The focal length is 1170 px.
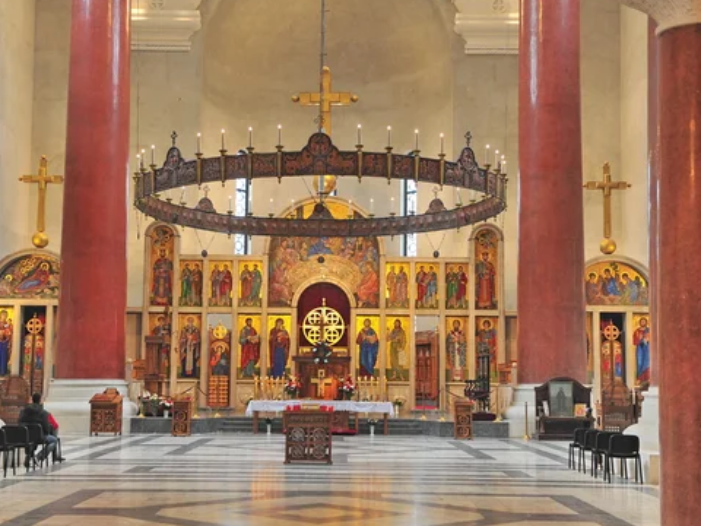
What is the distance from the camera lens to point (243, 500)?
37.3 feet

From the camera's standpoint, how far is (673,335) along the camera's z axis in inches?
310

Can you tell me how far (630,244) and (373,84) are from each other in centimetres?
950

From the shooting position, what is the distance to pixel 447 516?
10.3 meters

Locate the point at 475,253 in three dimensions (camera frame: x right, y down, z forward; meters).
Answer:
(3.06, -0.23, 28.78)

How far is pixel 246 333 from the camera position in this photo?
28.8m

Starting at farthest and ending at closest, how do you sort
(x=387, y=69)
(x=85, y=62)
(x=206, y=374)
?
(x=387, y=69), (x=206, y=374), (x=85, y=62)

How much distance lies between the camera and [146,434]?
22.5 meters

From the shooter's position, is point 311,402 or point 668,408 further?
point 311,402

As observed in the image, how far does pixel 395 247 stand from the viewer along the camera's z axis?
34.3 meters

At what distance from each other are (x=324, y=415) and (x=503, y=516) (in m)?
6.10

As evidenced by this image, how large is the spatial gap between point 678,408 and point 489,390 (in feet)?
57.1

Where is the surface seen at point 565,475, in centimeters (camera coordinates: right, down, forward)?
(268, 264, 1462)

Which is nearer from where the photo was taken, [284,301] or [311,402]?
[311,402]

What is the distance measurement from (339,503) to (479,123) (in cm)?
2205

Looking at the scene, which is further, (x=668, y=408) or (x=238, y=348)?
(x=238, y=348)

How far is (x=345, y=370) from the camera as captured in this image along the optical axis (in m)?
29.1

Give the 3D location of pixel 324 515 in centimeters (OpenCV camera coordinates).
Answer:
(-23, 222, 1033)

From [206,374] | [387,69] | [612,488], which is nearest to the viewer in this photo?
[612,488]

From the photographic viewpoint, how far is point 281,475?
14112mm

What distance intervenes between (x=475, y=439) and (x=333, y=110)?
15.8 metres

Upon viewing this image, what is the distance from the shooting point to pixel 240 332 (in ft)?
94.3

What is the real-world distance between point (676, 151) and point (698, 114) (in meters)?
0.29
